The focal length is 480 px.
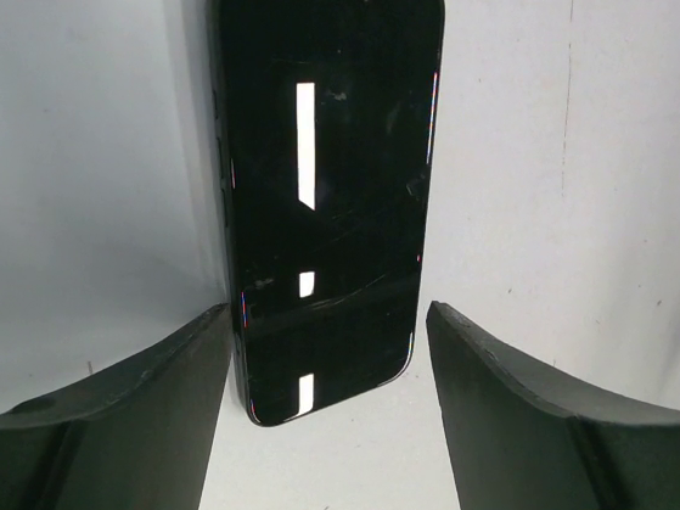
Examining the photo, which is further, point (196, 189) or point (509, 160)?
point (509, 160)

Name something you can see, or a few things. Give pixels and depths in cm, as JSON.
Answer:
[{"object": "phone", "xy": [329, 186], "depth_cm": 14.7}]

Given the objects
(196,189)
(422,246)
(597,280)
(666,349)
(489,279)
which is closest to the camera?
(196,189)

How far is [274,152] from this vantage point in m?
0.134

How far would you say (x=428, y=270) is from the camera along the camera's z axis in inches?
7.59

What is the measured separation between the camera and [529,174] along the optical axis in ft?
0.671

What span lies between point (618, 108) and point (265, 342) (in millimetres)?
194

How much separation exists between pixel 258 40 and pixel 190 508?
11.5cm

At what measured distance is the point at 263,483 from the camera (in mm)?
187

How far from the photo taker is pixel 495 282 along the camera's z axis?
21.9 centimetres

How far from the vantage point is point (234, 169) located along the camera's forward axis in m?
0.130

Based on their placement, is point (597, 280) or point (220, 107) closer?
point (220, 107)

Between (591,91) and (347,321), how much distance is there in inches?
5.82

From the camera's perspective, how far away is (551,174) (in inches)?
8.36

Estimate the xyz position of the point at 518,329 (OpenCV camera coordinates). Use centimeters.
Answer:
(9.1, 3.8, 24.2)

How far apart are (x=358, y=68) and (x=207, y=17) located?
1.76 inches

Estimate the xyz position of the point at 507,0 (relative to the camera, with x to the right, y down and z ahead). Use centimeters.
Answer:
(5.9, -9.0, 16.6)

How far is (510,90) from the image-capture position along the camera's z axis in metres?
0.182
